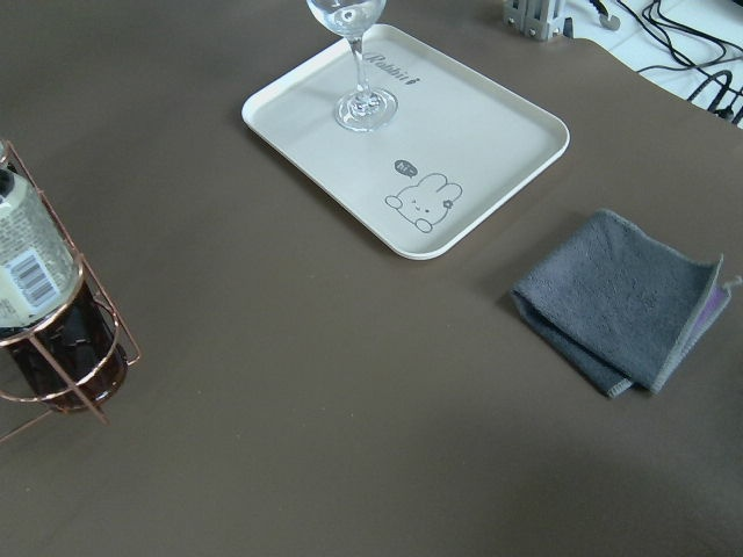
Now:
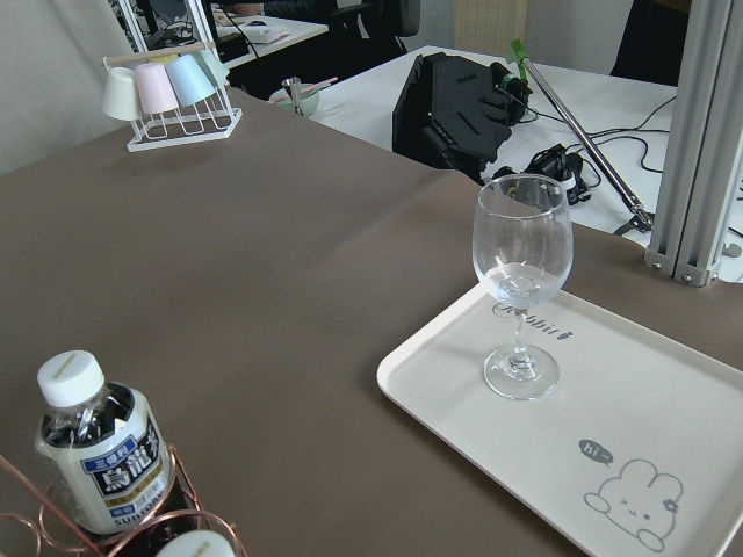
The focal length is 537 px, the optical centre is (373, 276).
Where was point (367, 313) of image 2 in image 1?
[247, 61]
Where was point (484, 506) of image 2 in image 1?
[309, 205]
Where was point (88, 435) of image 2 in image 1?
out of view
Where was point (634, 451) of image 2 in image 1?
[435, 168]
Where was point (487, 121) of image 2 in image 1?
out of view
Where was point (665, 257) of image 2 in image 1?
[517, 11]
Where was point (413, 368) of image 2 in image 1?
[277, 106]
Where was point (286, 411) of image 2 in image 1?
[164, 139]
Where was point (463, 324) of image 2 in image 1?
[329, 71]
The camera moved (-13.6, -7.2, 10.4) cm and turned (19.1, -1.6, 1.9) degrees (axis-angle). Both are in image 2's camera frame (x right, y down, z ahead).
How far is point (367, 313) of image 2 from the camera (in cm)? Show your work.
In image 1: (247, 61)
Lens distortion: small
With the camera's turn undone = (247, 61) rotated by (-19.1, 1.6, -1.9) degrees = (267, 255)
Parallax in x = 267 - 367 = -100 px
Pixels from centre = 267 - 373 = -106 px
Depth = (focal length * move right - pixels from centre * move ahead) / parallax = (537 * (-13.6) - (-106) * 10.4) / (-100) = (-7303.2 - (-1102.4)) / (-100) = -6200.8 / (-100) = 62.0 cm
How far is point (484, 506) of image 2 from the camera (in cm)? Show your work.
In image 1: (309, 205)
Lens distortion: small
With the camera's turn undone = (309, 205) rotated by (-19.1, 1.6, -1.9) degrees = (324, 388)
Parallax in x = 324 - 484 = -160 px
Pixels from centre = 324 - 373 = -49 px
Depth = (focal length * move right - pixels from centre * move ahead) / parallax = (537 * (-13.6) - (-49) * 10.4) / (-160) = (-7303.2 - (-509.6)) / (-160) = -6793.6 / (-160) = 42.5 cm
